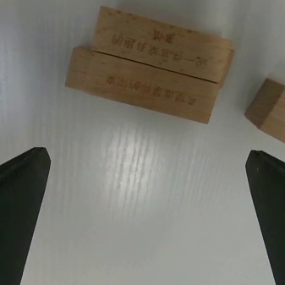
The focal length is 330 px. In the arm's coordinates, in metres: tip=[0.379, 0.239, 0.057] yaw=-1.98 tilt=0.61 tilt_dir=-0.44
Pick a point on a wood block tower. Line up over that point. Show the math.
Wood block tower: pixel (145, 75)
Going straight down, the gripper lands at: (142, 118)
Error right in the picture ≈ 0.001 m
Error up in the picture ≈ 0.032 m
Picture right, in the arm's axes = (cos(yaw), sin(yaw)) = (cos(-1.98), sin(-1.98)) = (-0.398, -0.917)
Picture up, in the arm's axes = (-sin(yaw), cos(yaw)) = (0.917, -0.398)
Move = error right × picture right + error up × picture up = 0.001 × (-0.398, -0.917) + 0.032 × (0.917, -0.398) = (0.029, -0.014) m
New position = tip + move = (0.379, 0.239) + (0.029, -0.014) = (0.408, 0.225) m
Length of the move = √(0.029² + (-0.014)²) = 0.032 m
Already lined up (within 0.02 m)? 0.032 ≥ 0.02, so no
